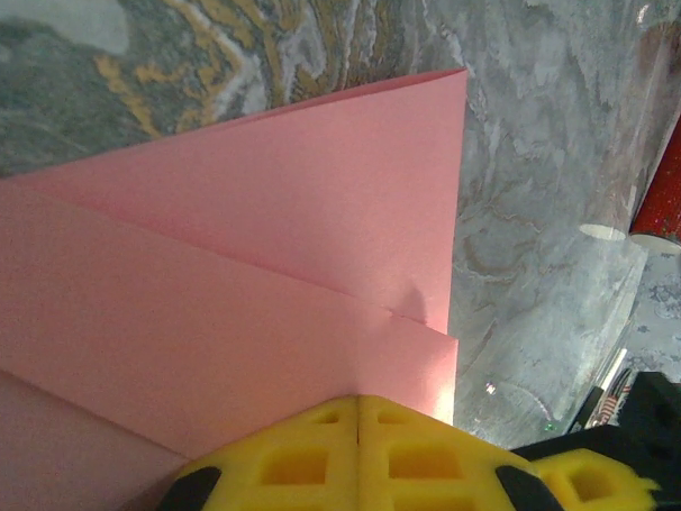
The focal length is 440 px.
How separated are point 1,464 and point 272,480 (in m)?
0.035

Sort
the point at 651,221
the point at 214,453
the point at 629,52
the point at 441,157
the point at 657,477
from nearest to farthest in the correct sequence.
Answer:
1. the point at 214,453
2. the point at 441,157
3. the point at 657,477
4. the point at 629,52
5. the point at 651,221

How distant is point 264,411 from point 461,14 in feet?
0.273

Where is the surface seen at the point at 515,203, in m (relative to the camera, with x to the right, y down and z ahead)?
(0.055, -0.016, 0.138)

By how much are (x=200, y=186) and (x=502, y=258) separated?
0.372ft

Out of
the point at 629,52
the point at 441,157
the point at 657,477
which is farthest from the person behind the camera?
the point at 629,52

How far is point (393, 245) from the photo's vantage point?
0.087m

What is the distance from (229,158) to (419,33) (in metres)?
0.046

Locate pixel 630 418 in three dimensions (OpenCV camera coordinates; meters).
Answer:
(0.098, 0.055, 0.145)

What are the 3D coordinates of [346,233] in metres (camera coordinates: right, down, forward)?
(0.001, -0.004, 0.075)

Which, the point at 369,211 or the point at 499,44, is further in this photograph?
the point at 499,44

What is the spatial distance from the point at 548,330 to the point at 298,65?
0.209 m

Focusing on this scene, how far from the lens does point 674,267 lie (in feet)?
1.883

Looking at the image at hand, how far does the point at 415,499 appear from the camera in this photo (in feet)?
0.189

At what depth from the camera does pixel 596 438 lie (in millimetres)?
129

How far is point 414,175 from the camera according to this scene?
8.5 centimetres

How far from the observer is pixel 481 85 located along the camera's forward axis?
0.329 ft

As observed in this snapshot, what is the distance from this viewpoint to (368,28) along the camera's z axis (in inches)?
2.70

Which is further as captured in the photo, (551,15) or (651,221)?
(651,221)

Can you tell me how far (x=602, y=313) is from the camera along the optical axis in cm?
35.4

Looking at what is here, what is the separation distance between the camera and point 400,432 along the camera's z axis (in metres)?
0.072

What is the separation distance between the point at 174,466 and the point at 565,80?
0.500 feet
